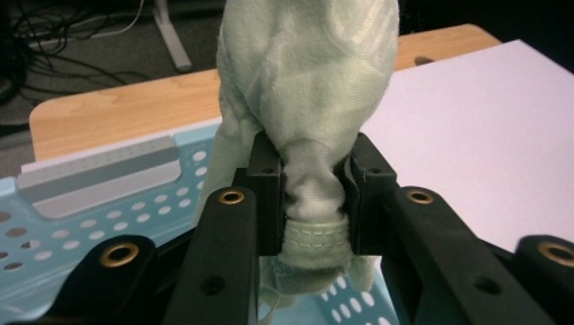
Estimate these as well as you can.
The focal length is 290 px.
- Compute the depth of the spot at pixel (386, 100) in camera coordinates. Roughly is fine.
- 39cm
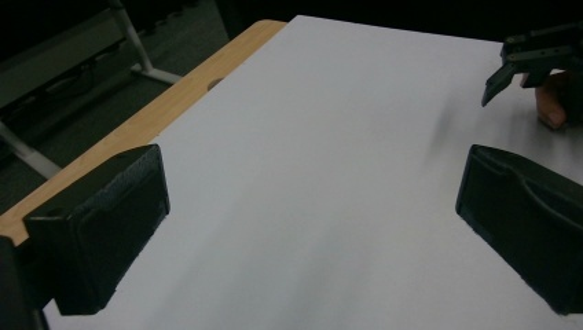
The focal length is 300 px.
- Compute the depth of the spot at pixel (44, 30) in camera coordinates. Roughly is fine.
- 138cm
